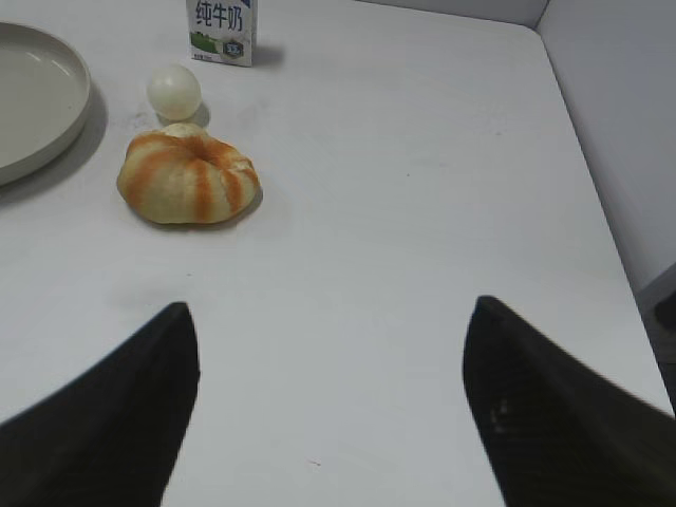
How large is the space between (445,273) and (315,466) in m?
0.180

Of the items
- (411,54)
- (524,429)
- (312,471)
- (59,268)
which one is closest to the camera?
(524,429)

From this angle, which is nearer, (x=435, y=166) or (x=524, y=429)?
(x=524, y=429)

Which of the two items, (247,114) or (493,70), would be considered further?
(493,70)

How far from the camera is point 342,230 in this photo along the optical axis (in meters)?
0.433

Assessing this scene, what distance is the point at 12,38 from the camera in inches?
19.28

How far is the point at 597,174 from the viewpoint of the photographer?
529mm

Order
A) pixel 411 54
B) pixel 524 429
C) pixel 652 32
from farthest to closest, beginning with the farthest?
pixel 411 54
pixel 652 32
pixel 524 429

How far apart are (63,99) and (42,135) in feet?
0.149

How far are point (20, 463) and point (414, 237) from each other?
15.32 inches

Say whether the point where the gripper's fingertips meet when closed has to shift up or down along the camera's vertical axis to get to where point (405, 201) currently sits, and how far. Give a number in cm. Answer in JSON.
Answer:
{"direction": "up", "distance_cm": 5.5}

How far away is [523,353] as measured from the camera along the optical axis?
9.3 centimetres

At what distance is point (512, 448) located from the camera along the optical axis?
9.7 centimetres

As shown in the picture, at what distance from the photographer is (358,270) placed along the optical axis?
411 mm

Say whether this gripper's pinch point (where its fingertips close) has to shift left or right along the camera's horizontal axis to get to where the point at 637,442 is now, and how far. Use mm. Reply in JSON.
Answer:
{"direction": "right", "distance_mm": 39}

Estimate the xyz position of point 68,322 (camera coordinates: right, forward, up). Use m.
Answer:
(-0.186, 0.356, -0.060)

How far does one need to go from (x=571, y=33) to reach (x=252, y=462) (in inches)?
22.17

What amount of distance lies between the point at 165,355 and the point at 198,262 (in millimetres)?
308

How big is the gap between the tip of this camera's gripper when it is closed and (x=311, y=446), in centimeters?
23.2

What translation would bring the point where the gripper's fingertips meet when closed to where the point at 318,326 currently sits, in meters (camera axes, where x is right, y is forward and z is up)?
(-0.015, 0.256, -0.042)

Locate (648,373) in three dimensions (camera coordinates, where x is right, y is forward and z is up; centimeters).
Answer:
(22.7, 38.6, -10.3)

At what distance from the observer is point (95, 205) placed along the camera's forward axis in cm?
41.8

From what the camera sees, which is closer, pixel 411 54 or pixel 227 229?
pixel 227 229

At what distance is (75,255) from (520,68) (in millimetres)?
507

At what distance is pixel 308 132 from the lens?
50.0cm

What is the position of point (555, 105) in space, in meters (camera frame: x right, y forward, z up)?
(0.235, 0.571, 0.142)

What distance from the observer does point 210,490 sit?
0.998 feet
